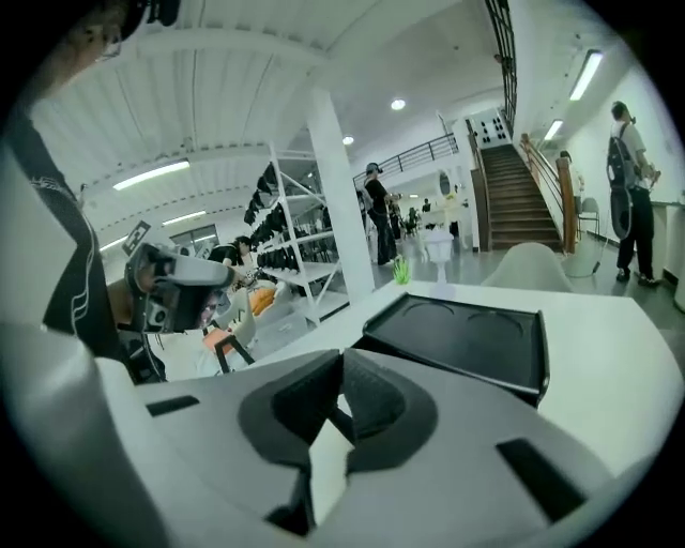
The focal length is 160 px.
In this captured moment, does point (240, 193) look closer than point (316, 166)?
No

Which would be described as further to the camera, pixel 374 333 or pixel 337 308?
pixel 337 308

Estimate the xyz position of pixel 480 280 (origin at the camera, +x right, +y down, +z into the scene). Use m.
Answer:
(1.438, 0.103, 1.387)

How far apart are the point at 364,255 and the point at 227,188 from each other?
3.979 metres

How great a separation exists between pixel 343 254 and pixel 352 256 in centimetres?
11.3

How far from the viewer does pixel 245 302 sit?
3.177 feet

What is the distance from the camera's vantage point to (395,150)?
15.538 feet

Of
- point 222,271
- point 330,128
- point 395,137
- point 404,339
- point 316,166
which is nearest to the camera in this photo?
point 222,271

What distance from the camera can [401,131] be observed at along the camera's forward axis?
424.9 centimetres

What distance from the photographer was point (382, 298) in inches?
19.47

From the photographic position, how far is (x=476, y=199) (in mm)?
1849

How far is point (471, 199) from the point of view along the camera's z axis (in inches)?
76.74

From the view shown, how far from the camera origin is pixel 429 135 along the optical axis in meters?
3.922

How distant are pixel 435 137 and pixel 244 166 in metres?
5.561

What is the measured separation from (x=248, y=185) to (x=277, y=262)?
318.8 cm

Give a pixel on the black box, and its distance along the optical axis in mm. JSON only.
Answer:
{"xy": [460, 337], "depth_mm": 170}

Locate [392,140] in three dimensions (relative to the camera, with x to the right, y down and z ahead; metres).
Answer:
(1.741, -4.554, 4.602)

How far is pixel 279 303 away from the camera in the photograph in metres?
2.100
